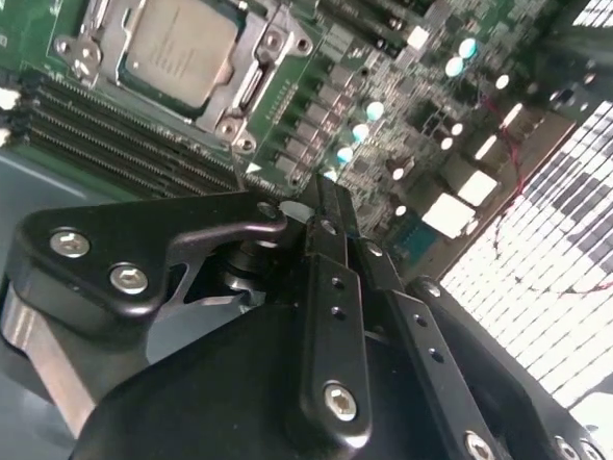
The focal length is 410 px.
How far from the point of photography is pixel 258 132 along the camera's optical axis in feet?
0.69

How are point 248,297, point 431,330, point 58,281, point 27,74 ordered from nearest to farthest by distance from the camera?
point 58,281
point 431,330
point 248,297
point 27,74

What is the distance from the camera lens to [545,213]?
0.573ft

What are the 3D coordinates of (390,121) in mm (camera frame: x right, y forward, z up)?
(44, 213, 56)

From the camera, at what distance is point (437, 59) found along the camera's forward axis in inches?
7.80

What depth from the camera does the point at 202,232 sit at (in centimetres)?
9.0

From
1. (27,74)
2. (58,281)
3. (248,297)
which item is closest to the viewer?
(58,281)

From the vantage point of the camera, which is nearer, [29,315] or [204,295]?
[29,315]

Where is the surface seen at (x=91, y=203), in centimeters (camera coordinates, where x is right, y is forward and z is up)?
(-11.5, 21.6, 1.4)

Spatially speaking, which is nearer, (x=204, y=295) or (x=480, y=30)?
(x=204, y=295)

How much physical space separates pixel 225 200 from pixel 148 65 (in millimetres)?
117

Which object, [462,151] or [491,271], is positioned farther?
[462,151]

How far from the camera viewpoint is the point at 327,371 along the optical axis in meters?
0.07

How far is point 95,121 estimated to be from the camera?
7.94 inches

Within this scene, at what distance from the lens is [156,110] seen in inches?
7.93

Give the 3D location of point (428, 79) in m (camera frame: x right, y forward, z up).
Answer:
(0.060, 0.203, 0.075)

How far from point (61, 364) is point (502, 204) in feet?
0.64

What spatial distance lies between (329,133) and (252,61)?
0.05 metres

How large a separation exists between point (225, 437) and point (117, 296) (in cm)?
2.8

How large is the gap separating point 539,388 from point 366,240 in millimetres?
58

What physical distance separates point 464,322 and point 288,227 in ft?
0.18

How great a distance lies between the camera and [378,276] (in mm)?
110

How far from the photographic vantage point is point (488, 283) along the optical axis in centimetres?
18.7
